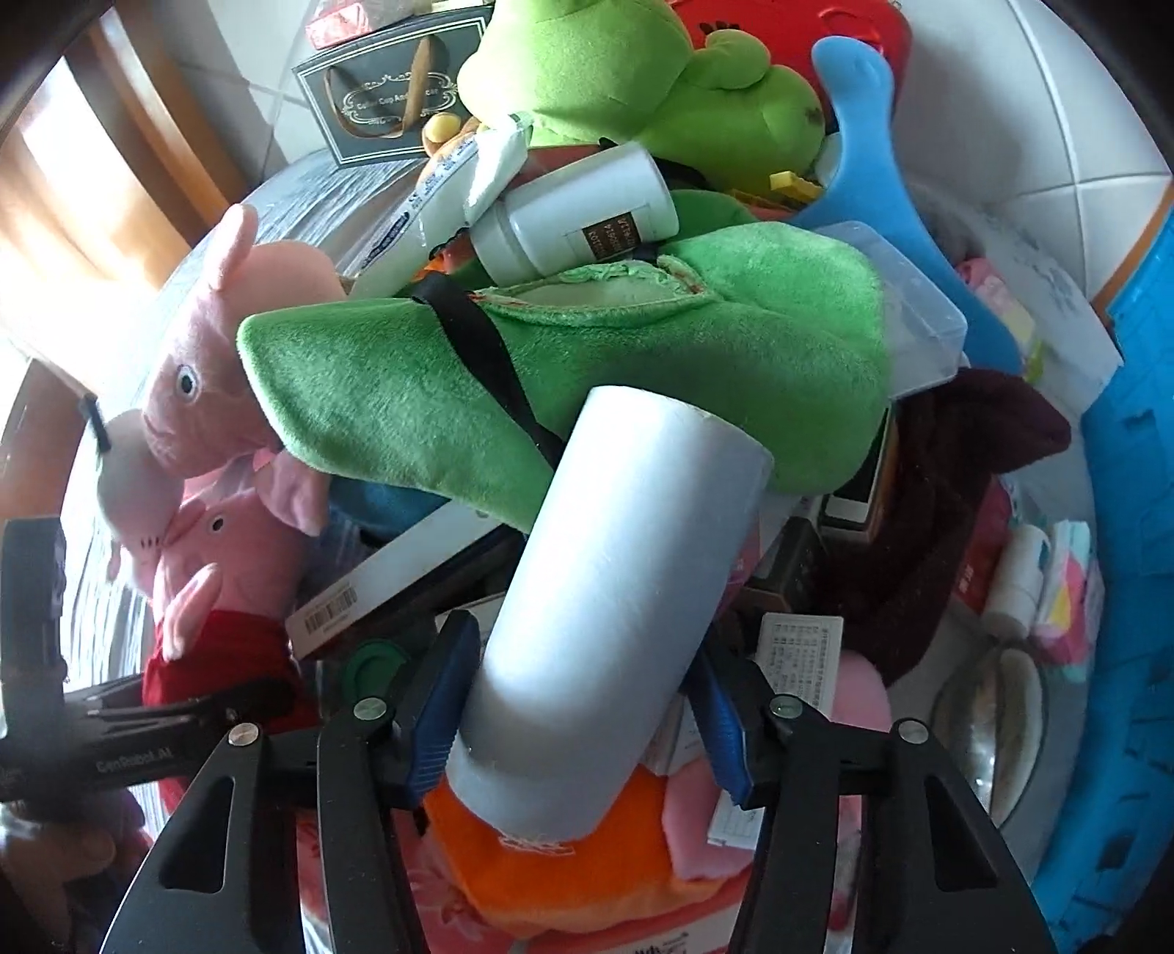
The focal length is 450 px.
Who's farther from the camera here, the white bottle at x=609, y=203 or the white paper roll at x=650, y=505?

The white bottle is further away.

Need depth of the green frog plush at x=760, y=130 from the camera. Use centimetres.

Maybe 16.3 cm.

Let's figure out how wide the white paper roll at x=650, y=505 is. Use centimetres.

Just about 4.3 cm.

